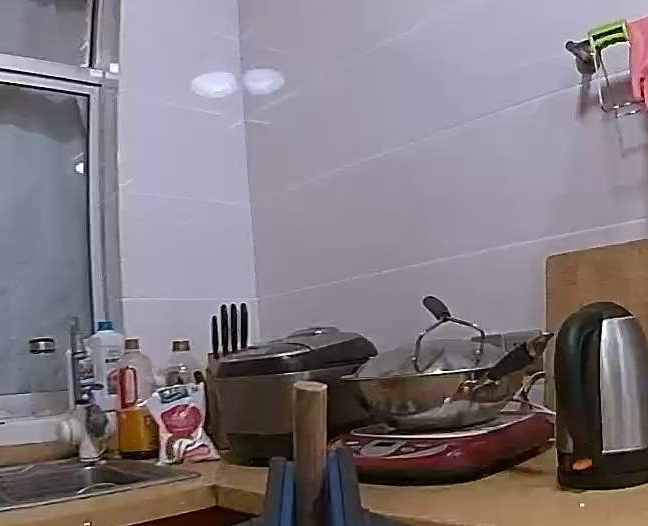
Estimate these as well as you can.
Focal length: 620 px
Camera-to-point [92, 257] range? Approximately 1.66 meters.
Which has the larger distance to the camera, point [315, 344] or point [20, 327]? Farther: point [20, 327]
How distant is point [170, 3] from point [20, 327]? I'd say 1.12 meters.
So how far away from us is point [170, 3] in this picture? Close to 1.84 meters.
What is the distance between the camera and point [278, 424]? About 1.10 meters from the camera.
